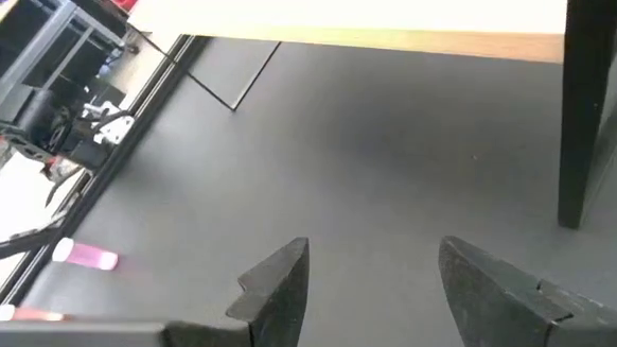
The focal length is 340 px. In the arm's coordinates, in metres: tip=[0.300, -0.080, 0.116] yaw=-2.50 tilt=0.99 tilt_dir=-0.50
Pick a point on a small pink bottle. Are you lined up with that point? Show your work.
Small pink bottle: pixel (81, 254)
Where the gripper would land if lowered vertically: (473, 309)
Error right in the picture ≈ -0.434 m
Error up in the picture ≈ 0.093 m
Picture right, in the arm's axes = (cos(yaw), sin(yaw)) = (cos(-2.50), sin(-2.50)) = (-0.801, -0.598)
Picture up, in the arm's axes = (-sin(yaw), cos(yaw)) = (0.598, -0.801)
Move = error right * picture right + error up * picture up = -0.434 * (-0.801, -0.598) + 0.093 * (0.598, -0.801) = (0.403, 0.185) m
Target = tip + move = (0.300, -0.080) + (0.403, 0.185) = (0.703, 0.105) m
Length of the move = sqrt(0.403^2 + 0.185^2) = 0.443 m
Lined up (within 0.02 m)? 0.443 >= 0.02, so no
